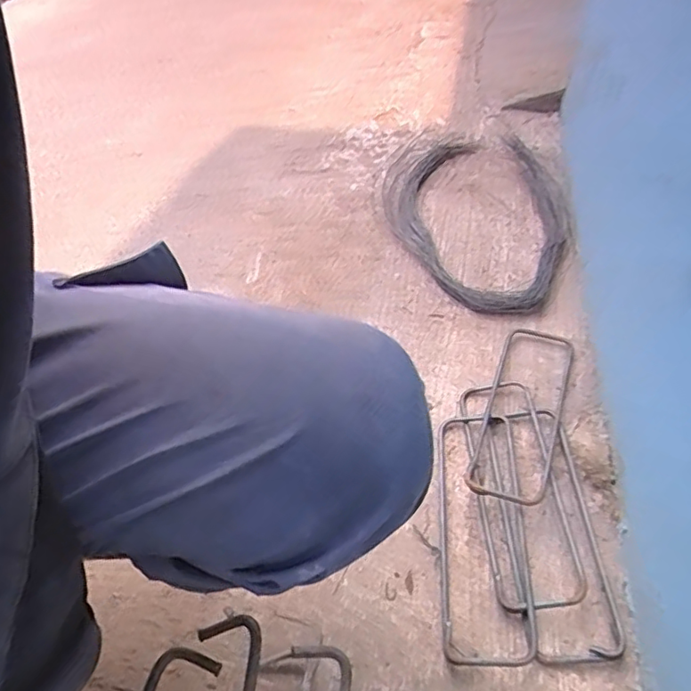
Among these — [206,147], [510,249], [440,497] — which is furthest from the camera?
[206,147]

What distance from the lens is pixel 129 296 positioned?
318 mm

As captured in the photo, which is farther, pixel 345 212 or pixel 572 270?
pixel 345 212

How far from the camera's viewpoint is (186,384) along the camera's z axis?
278 millimetres

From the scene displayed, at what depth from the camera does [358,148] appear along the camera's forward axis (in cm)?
101.6

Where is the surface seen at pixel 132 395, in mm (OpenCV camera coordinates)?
(-102, 24, 280)

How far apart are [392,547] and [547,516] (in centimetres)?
14.5

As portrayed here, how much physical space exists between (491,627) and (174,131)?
1000 mm

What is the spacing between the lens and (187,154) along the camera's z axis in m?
1.039

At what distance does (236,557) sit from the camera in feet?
0.961

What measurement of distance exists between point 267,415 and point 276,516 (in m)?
0.050

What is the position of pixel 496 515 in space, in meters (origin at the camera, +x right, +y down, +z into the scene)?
(0.140, 0.157, 0.542)

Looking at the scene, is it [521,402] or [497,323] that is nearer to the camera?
[521,402]

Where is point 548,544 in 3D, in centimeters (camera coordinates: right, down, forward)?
(18.1, 17.7, 52.0)

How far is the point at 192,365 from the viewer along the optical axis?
0.283 m

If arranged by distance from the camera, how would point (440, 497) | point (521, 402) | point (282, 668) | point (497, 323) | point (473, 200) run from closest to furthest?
1. point (282, 668)
2. point (440, 497)
3. point (521, 402)
4. point (497, 323)
5. point (473, 200)

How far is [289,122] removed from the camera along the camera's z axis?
43.90 inches

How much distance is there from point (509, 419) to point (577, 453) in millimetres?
73

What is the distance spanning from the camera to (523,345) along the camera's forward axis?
0.677 m

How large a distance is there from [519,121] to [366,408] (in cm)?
90.5

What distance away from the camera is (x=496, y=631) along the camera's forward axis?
48.1 cm

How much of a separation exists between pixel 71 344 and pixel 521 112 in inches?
37.10

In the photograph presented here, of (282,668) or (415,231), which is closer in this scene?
(282,668)
